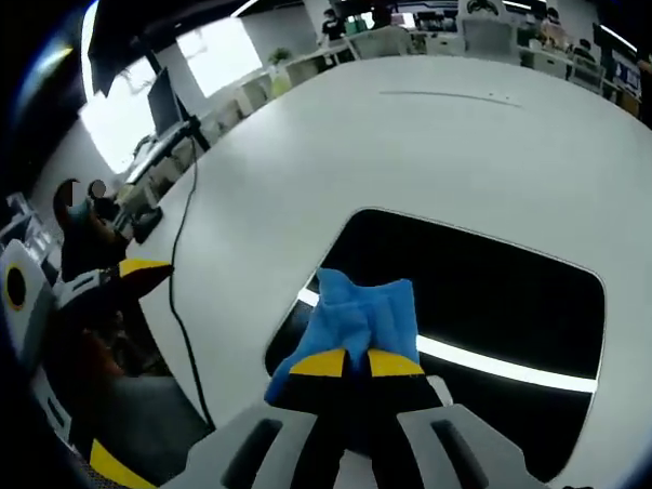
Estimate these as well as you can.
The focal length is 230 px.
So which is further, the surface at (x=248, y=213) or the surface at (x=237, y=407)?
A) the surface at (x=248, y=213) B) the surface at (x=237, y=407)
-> A)
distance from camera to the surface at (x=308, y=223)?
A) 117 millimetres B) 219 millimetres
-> B)
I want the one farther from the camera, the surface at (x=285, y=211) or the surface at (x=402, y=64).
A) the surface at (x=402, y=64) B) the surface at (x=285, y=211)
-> A)
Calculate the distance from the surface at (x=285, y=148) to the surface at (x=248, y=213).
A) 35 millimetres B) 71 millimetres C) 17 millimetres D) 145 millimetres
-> D)
